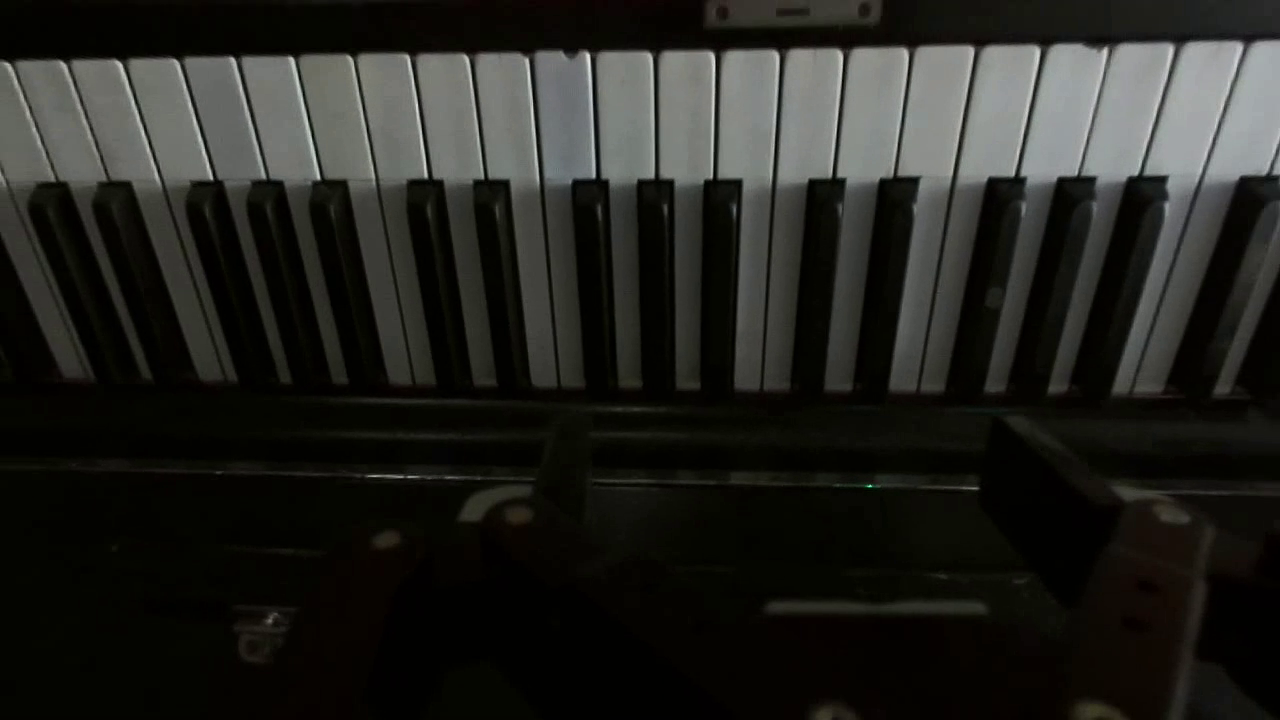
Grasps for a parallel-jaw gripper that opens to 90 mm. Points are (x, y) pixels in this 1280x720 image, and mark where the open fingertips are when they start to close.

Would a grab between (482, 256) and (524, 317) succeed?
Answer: No

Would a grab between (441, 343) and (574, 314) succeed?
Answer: No

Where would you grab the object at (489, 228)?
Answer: [[467, 286], [540, 288]]

